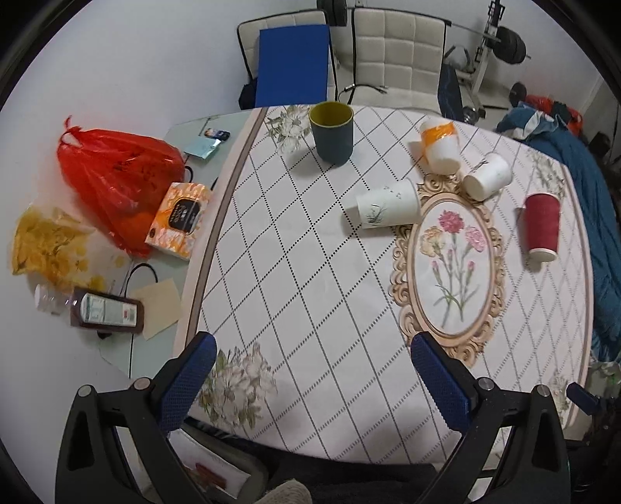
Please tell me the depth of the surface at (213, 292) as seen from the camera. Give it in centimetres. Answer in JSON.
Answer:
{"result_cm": 37.7}
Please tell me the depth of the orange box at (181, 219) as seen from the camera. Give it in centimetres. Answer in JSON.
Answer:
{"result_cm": 36.5}
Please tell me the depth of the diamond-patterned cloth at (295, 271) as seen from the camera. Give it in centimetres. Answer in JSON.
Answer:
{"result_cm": 36.5}
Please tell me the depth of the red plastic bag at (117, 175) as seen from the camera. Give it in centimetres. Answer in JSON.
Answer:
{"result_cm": 30.9}
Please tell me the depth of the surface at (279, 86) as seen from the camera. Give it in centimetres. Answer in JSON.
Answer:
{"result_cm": 75.5}
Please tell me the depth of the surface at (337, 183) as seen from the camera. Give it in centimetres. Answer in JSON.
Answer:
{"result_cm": 39.6}
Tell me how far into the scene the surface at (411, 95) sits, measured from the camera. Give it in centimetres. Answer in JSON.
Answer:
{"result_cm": 81.6}
